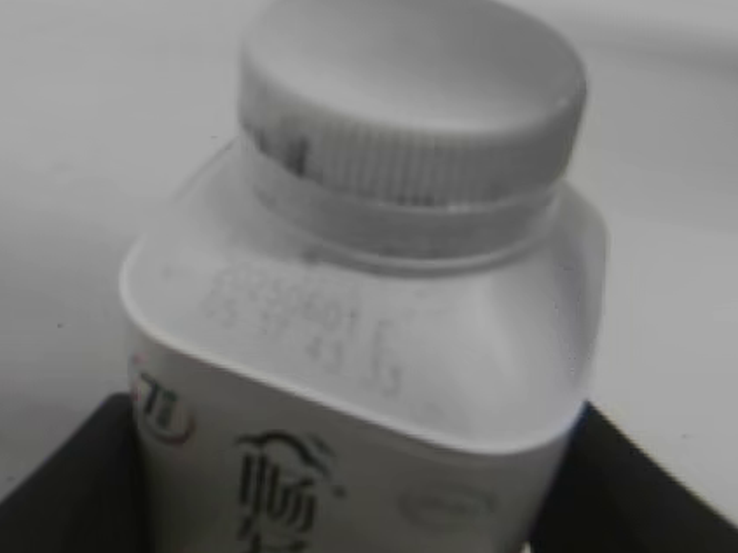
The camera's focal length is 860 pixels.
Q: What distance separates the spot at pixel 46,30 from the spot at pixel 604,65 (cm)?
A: 24.0
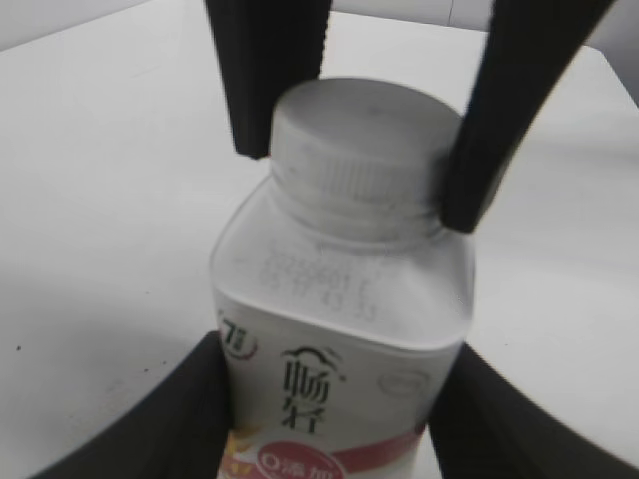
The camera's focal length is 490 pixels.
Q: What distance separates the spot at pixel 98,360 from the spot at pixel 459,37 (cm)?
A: 58.6
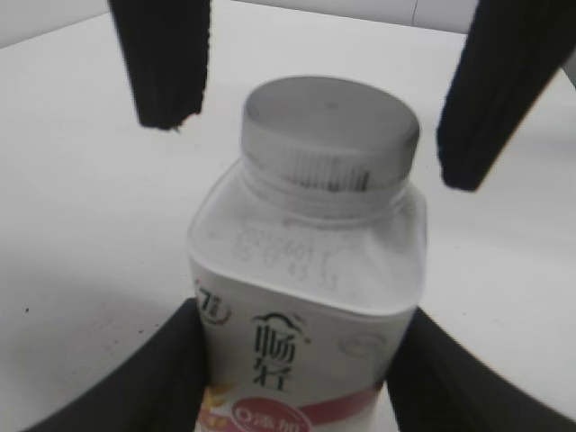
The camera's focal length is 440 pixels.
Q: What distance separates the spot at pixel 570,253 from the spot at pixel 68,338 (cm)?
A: 25.4
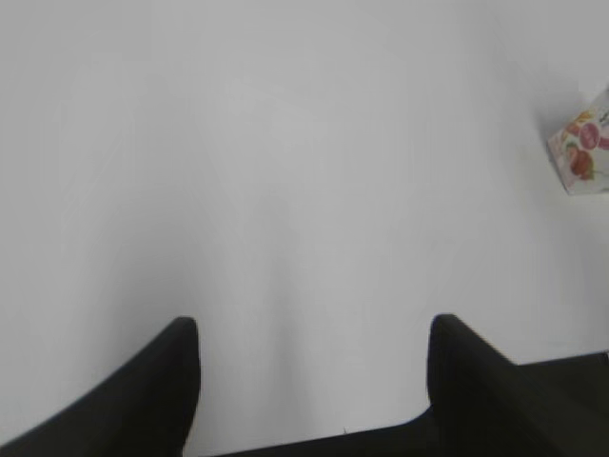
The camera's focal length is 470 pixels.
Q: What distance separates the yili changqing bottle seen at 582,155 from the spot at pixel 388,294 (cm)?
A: 17.7
